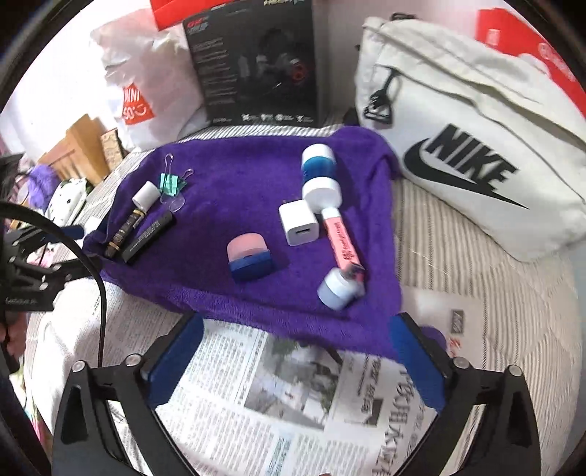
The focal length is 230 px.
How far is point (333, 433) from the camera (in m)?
0.12
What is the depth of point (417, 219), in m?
0.21
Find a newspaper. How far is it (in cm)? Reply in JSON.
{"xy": [257, 402], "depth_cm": 13.3}
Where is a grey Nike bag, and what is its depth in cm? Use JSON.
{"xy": [468, 133], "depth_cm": 14.2}
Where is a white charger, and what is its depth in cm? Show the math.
Location: (297, 219)
Edge pixels: (293, 202), (306, 243)
Span in pixels = sqrt((306 - 293)**2 + (243 - 202)**2) = 43 px
Real span ~ 3.7 cm
Distance from the camera = focal length * real span / span in pixels = 230 * 3.7 / 43 = 19.8 cm
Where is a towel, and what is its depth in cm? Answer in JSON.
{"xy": [237, 189], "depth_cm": 24.8}
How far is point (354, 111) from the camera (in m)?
0.31
